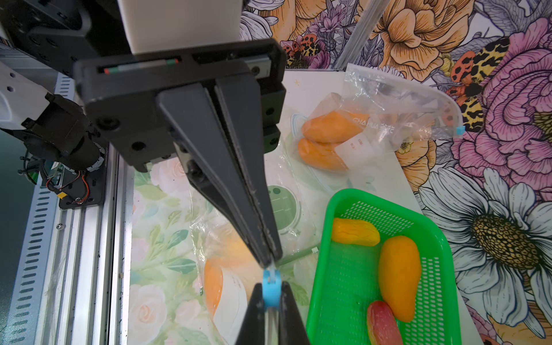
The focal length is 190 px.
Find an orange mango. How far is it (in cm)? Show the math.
Position in the image: (319, 155)
Edges: (320, 168), (324, 143)
Size in the image = √((324 − 320)² + (168 − 143)²) = 25 px
Actual size ≈ 6.0 cm
Depth = focal length × actual size ÷ size in the image = 190 × 6.0 ÷ 25 = 45.6 cm
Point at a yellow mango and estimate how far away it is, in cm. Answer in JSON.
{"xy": [399, 267], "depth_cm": 38.9}
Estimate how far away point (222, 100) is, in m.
0.09
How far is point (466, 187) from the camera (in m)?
0.43
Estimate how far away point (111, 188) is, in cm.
40.2
